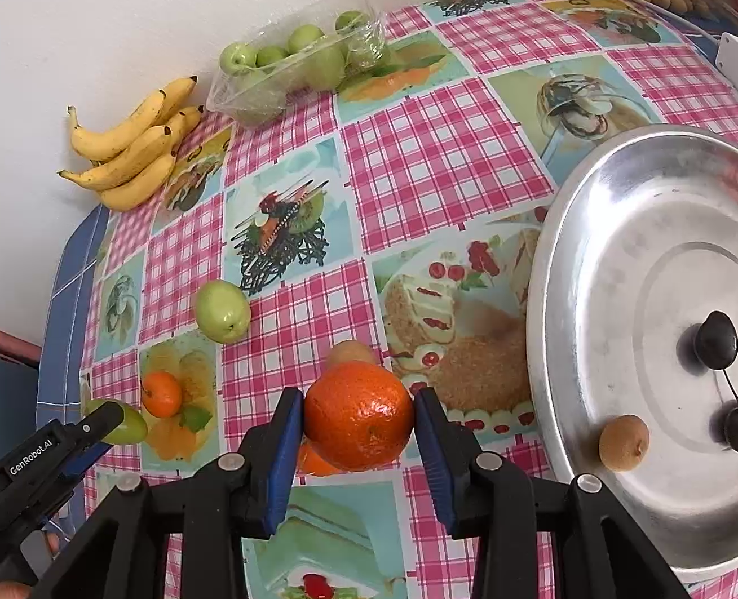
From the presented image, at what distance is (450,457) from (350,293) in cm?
13.9

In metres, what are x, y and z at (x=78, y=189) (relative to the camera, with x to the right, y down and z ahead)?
(-0.536, -0.212, 0.450)

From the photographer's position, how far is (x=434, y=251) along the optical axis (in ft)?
0.636

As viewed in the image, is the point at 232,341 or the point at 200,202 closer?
the point at 232,341

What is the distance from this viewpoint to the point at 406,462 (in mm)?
163

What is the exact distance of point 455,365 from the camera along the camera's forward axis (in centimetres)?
17.0

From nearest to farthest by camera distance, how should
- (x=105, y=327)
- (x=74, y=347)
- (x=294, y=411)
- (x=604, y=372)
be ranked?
1. (x=294, y=411)
2. (x=604, y=372)
3. (x=105, y=327)
4. (x=74, y=347)

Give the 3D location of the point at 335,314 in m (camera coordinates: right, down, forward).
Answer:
(-0.020, 0.009, 0.207)

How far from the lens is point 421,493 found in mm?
154

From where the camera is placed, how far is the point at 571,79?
0.622ft

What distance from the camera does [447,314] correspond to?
0.180m

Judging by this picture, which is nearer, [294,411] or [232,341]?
[294,411]

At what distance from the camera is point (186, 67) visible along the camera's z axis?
32.8 cm

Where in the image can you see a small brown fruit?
(352,353)

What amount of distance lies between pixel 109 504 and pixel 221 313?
0.161 metres

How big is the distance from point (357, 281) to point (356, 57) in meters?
0.201

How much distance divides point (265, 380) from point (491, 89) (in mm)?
264

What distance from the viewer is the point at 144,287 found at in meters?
0.311
